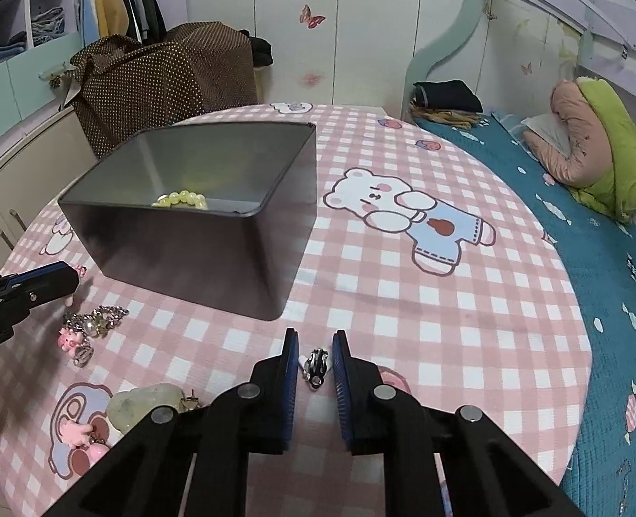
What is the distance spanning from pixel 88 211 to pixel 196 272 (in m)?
0.07

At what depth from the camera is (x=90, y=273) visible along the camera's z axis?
0.16 metres

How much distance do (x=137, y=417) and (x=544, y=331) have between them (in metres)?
0.23

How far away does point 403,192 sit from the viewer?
0.735 feet

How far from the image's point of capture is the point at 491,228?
195mm

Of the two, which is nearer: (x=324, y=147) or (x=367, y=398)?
(x=367, y=398)

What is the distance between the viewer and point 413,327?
5.48 inches

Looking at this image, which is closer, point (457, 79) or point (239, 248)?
point (239, 248)

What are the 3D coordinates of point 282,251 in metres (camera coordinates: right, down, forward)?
(-0.016, -0.003, 0.126)

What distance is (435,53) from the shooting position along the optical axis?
1.07 meters

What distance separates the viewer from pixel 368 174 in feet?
0.79

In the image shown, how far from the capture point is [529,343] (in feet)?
0.41

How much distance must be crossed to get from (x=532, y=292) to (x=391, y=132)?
0.806ft

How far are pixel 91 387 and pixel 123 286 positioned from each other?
73 millimetres

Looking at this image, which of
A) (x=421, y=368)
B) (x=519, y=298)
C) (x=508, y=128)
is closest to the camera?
(x=421, y=368)

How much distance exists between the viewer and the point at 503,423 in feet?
0.32

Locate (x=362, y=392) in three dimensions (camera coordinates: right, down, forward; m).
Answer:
(0.013, 0.039, 0.075)

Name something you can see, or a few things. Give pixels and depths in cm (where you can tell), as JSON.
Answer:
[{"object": "small silver clip", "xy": [315, 365], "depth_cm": 12.4}, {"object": "brown dotted bag", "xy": [165, 84], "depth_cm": 57.7}, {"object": "teal bed", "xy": [609, 267]}, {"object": "pale green stone", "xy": [143, 406]}, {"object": "yellow-green bead bracelet", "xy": [183, 198]}, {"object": "pink charm", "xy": [69, 340]}]
